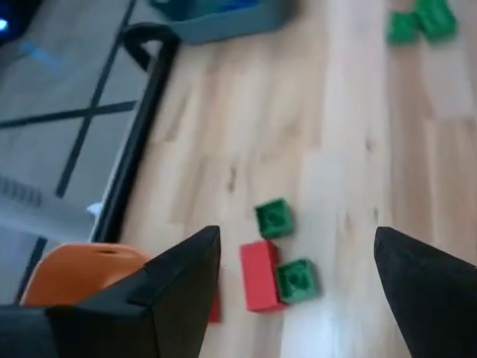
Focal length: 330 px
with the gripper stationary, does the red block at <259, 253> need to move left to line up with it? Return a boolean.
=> False
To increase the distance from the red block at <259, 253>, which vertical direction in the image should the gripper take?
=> up
